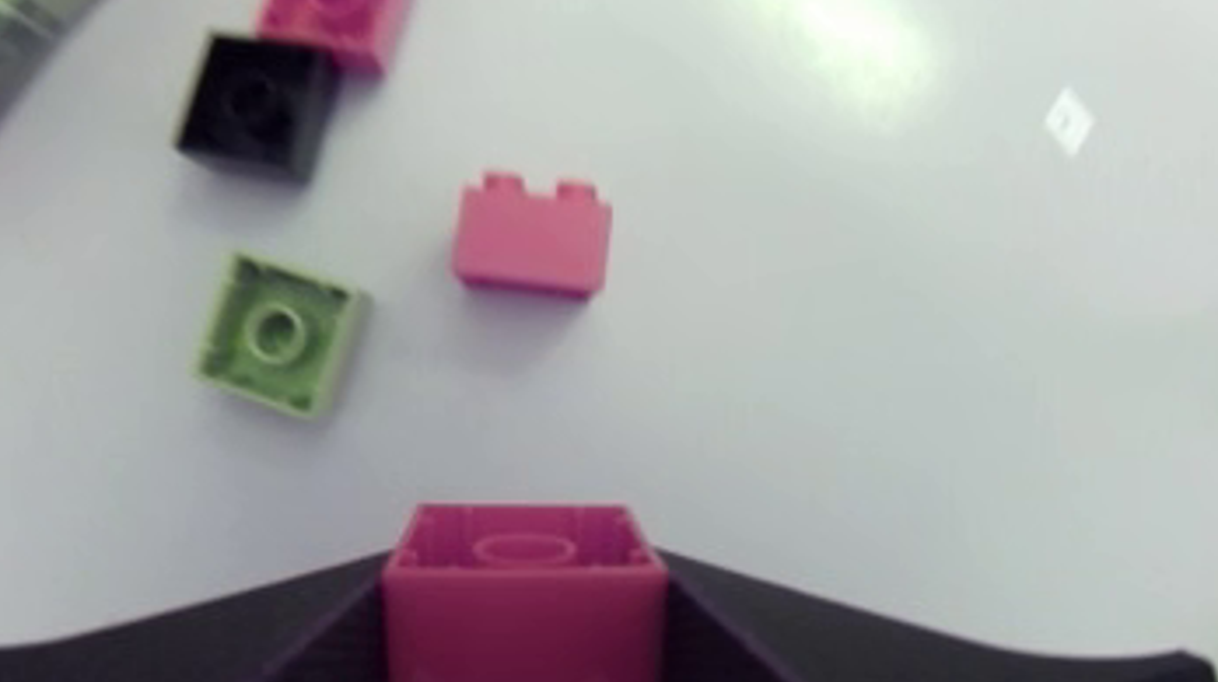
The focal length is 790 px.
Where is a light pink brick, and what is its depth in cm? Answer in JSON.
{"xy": [530, 232], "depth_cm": 16.3}
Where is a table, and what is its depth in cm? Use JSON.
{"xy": [974, 386], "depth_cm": 19.4}
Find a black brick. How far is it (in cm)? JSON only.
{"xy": [253, 103], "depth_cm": 18.0}
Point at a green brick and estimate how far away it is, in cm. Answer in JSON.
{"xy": [285, 334], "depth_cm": 18.3}
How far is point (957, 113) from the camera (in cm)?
19.5
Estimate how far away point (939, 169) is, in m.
0.195
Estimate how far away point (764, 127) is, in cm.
19.5
